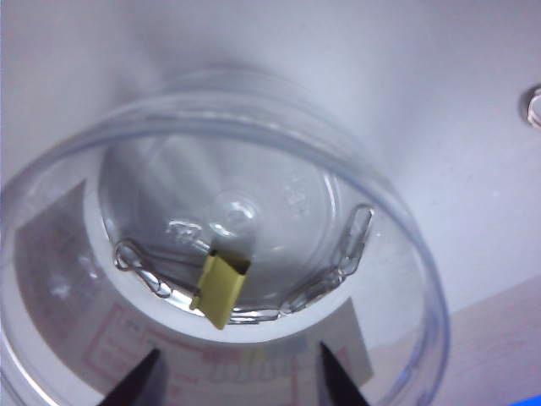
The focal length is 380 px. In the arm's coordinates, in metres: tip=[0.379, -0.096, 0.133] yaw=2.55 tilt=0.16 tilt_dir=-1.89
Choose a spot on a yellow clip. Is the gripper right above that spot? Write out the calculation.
Yellow clip: at (221, 282)
Where the gripper would land: (259, 258)
Error right in the image ≈ -0.013 m
Error up in the image ≈ -0.008 m
Image right, in the arm's axes = (cos(yaw), sin(yaw)) = (cos(2.55), sin(2.55)) = (-0.830, 0.558)
Image up, in the arm's axes = (-sin(yaw), cos(yaw)) = (-0.558, -0.830)
Move = error right * image right + error up * image up = -0.013 * (-0.830, 0.558) + (-0.008) * (-0.558, -0.830) = (0.015, -0.001) m
Goal = tip + move = (0.379, -0.096) + (0.015, -0.001) = (0.394, -0.097) m
Length of the move = sqrt(0.015^2 + (-0.001)^2) = 0.015 m
Lined up (within 0.02 m)? 0.015 < 0.02, so yes
